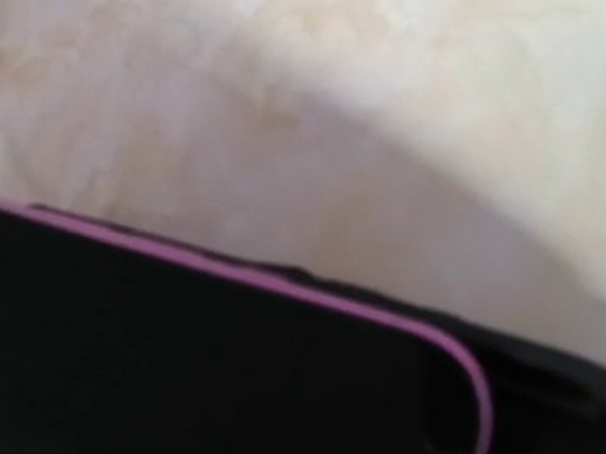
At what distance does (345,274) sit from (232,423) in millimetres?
39

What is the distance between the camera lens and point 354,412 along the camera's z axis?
108 mm

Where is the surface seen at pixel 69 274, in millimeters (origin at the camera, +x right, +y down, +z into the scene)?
(-32, 6, 119)

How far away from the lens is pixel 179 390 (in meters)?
0.113

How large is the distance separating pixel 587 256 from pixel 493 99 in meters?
0.029

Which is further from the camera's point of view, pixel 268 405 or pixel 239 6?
pixel 239 6

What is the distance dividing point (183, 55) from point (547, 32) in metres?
0.081

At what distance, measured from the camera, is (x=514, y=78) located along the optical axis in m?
0.131

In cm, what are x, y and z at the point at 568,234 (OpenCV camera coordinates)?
(3.6, 0.1, 12.0)

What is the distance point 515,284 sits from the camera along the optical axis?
12.3 centimetres

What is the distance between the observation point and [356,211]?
0.473 feet

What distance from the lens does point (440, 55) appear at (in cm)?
14.1

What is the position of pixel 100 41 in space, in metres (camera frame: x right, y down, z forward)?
(-0.047, -0.044, 0.204)

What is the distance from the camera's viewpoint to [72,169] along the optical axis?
0.199 m

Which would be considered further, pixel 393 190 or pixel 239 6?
pixel 239 6

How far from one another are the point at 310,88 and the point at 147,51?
5.0 centimetres

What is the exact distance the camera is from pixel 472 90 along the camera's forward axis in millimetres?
135

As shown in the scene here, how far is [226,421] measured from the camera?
0.111 m

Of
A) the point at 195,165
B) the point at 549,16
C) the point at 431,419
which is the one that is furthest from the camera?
the point at 195,165

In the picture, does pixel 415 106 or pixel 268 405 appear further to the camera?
pixel 415 106

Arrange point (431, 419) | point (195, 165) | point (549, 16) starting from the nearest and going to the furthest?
1. point (431, 419)
2. point (549, 16)
3. point (195, 165)

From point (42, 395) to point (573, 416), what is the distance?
6.9 centimetres

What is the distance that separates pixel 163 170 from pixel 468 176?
7.0cm
